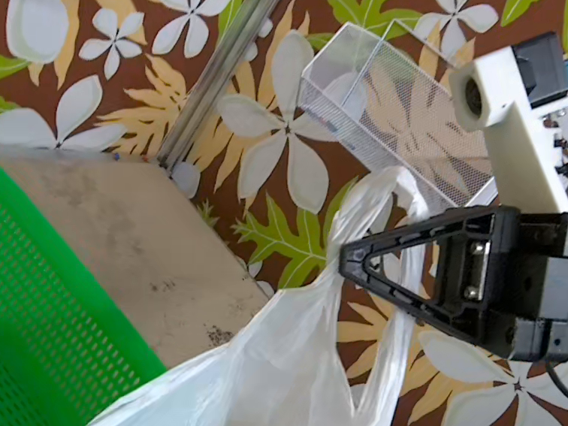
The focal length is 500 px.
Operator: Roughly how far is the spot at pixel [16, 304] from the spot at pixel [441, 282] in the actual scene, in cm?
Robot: It comes to 37.4 cm.
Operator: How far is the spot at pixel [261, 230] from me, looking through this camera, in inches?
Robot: The spot at pixel [261, 230] sits about 35.2 in away.
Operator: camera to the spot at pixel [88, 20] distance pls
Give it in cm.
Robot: Estimated at 67.1 cm.
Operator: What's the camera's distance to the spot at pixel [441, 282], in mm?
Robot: About 268 mm.
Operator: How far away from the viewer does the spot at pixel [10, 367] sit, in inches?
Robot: Maybe 17.1 in.
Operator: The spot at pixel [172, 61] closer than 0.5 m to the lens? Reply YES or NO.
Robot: NO
